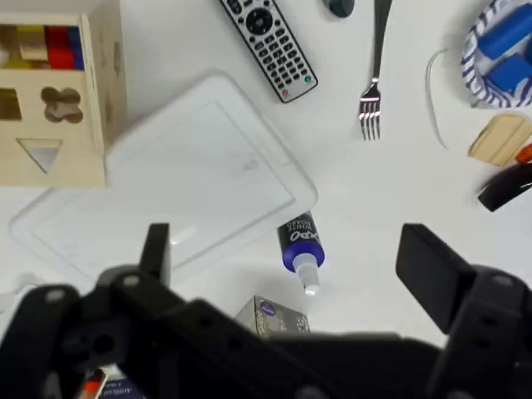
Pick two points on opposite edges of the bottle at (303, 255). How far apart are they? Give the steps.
Real span ≈ 5.0 cm
Opposite edges: (283, 262), (322, 249)
Span in the image = √((322 - 283)² + (262 - 249)²) = 41 px
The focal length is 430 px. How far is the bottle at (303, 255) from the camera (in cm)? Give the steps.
Depth = focal length × real span / span in the image = 430 × 5.0 / 41 = 52.4 cm
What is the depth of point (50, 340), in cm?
9.1
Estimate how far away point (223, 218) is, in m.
0.511
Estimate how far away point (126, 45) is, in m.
0.508
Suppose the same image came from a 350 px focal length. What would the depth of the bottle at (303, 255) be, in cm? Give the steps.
Depth = focal length × real span / span in the image = 350 × 5.0 / 41 = 42.7 cm
